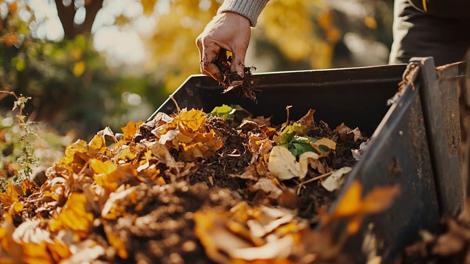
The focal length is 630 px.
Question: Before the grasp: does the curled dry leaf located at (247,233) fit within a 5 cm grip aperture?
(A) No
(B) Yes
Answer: (A) No

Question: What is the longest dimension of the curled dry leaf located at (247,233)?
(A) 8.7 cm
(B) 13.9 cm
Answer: (B) 13.9 cm

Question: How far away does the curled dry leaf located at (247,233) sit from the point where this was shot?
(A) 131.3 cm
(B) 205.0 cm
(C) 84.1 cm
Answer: (C) 84.1 cm

